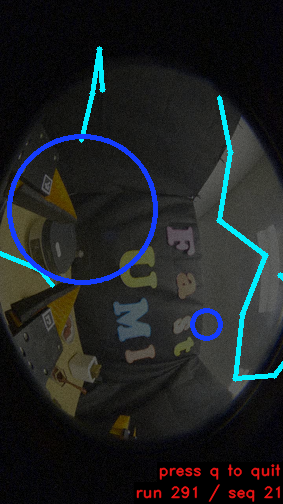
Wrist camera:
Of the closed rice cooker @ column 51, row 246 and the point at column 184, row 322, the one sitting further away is the point at column 184, row 322.
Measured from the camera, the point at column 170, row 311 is 104 centimeters away.
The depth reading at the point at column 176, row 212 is 125 centimeters.
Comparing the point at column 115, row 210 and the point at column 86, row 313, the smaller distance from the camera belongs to the point at column 86, row 313.
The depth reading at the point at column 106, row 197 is 105 centimeters.
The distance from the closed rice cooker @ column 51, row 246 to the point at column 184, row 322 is 133 centimeters.
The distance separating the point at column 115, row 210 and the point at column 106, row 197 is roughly 18 centimeters.
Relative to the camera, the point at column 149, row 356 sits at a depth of 90 centimeters.
